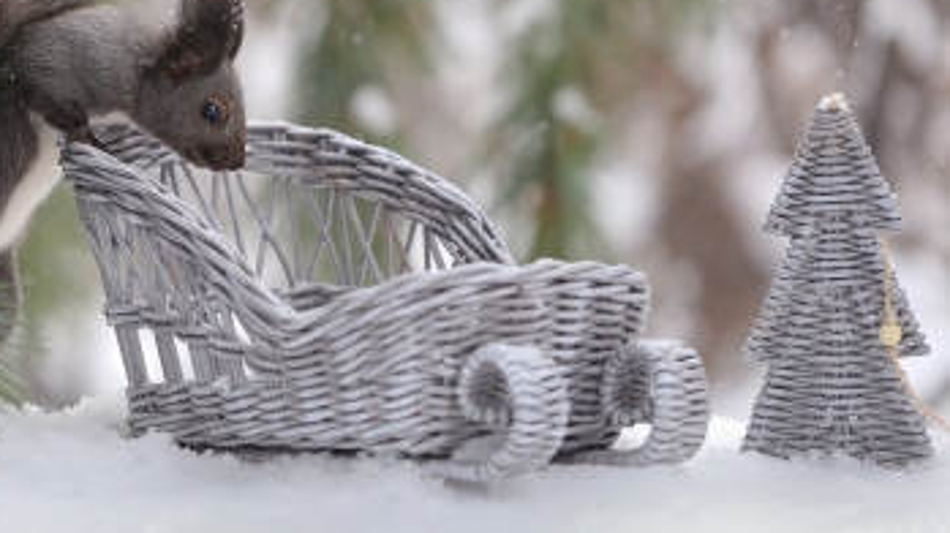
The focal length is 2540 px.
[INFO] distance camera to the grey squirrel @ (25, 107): 4 feet
